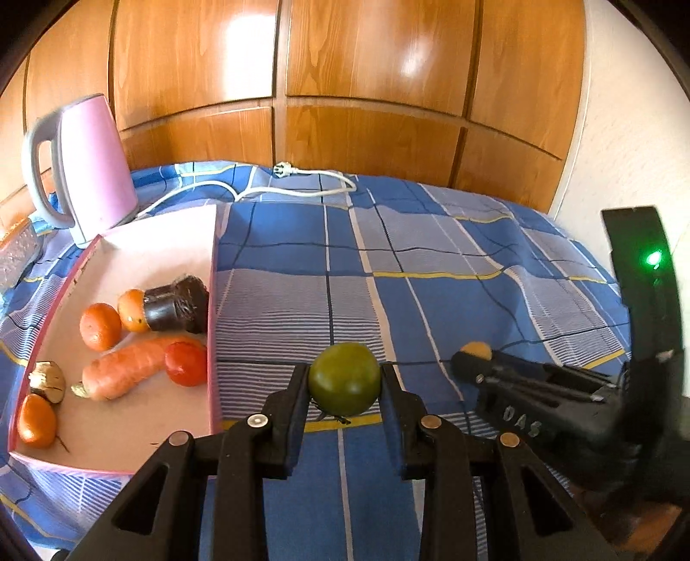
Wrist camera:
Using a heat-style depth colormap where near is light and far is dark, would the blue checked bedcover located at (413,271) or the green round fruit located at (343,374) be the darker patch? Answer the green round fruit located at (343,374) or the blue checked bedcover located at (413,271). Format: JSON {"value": "the blue checked bedcover"}
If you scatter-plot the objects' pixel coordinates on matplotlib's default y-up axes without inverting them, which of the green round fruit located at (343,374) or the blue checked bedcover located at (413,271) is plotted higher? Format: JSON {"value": "the green round fruit"}
